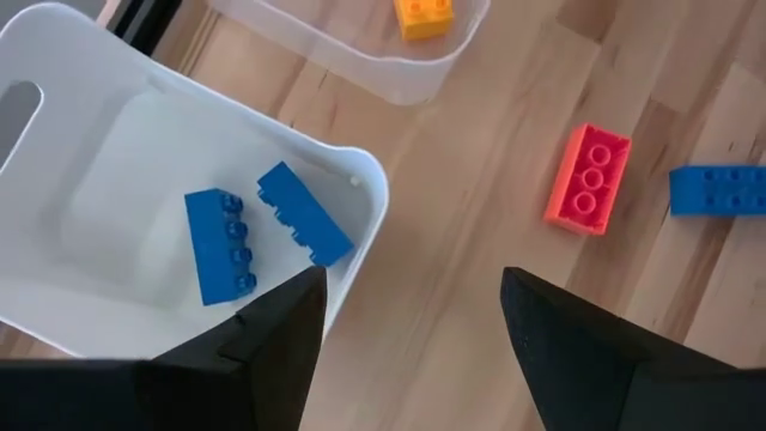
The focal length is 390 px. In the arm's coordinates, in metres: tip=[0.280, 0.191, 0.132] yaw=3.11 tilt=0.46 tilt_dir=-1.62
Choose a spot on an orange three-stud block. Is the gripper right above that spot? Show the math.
Orange three-stud block: pixel (581, 204)
Going straight down, the gripper lands at: (400, 272)
Offset right in the image ≈ 0.116 m
Offset up in the image ≈ 0.044 m
Image right, in the arm's axes = (cos(yaw), sin(yaw)) = (cos(3.11), sin(3.11)) = (-1.000, 0.032)
Image up, in the arm's axes = (-sin(yaw), cos(yaw)) = (-0.032, -1.000)
Move = offset right × image right + offset up × image up = 0.116 × (-1.000, 0.032) + 0.044 × (-0.032, -1.000) = (-0.117, -0.040) m
Goal = tip + move = (0.280, 0.191) + (-0.117, -0.040) = (0.163, 0.151) m
Distance to move = √((-0.117)² + (-0.040)²) = 0.124 m
Lined up (within 0.02 m)? 0.124 ≥ 0.02, so no
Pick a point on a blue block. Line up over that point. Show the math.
Blue block: pixel (302, 214)
Going straight down, the gripper lands at: (400, 272)
Offset right in the image ≈ -0.057 m
Offset up in the image ≈ 0.034 m
Image right, in the arm's axes = (cos(yaw), sin(yaw)) = (cos(3.11), sin(3.11)) = (-1.000, 0.032)
Image up, in the arm's axes = (-sin(yaw), cos(yaw)) = (-0.032, -1.000)
Move = offset right × image right + offset up × image up = -0.057 × (-1.000, 0.032) + 0.034 × (-0.032, -1.000) = (0.056, -0.036) m
Goal = tip + move = (0.280, 0.191) + (0.056, -0.036) = (0.336, 0.155) m
Distance to move = √(0.056² + (-0.036)²) = 0.067 m
Lined up before moving (within 0.02 m)? 0.067 ≥ 0.02, so no
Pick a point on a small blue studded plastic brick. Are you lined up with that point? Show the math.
Small blue studded plastic brick: pixel (713, 190)
Going straight down, the gripper lands at: (400, 272)
Offset right in the image ≈ 0.197 m
Offset up in the image ≈ 0.051 m
Image right, in the arm's axes = (cos(yaw), sin(yaw)) = (cos(3.11), sin(3.11)) = (-1.000, 0.032)
Image up, in the arm's axes = (-sin(yaw), cos(yaw)) = (-0.032, -1.000)
Move = offset right × image right + offset up × image up = 0.197 × (-1.000, 0.032) + 0.051 × (-0.032, -1.000) = (-0.199, -0.045) m
Goal = tip + move = (0.280, 0.191) + (-0.199, -0.045) = (0.081, 0.146) m
Distance to move = √((-0.199)² + (-0.045)²) = 0.204 m
Lined up (within 0.02 m)? 0.204 ≥ 0.02, so no
